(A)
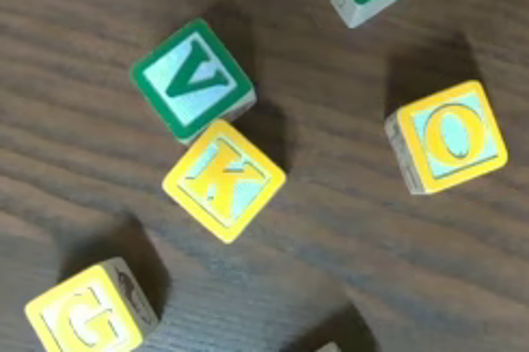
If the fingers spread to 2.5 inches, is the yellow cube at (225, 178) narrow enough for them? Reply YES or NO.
YES

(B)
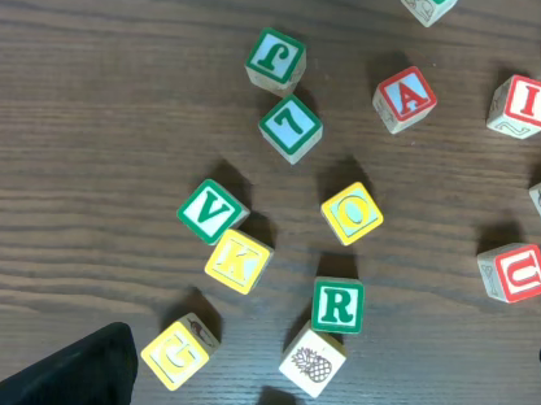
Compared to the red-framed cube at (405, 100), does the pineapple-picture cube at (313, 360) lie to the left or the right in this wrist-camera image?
left

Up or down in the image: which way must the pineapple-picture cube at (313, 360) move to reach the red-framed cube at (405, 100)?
up

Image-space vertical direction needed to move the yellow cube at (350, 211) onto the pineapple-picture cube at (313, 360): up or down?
down

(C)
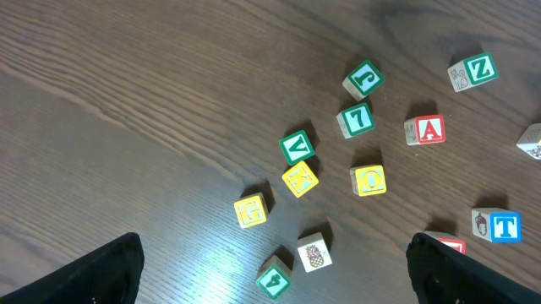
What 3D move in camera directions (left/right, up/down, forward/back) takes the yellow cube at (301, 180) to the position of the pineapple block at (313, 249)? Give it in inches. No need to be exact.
right 0, then down 3, then back 0

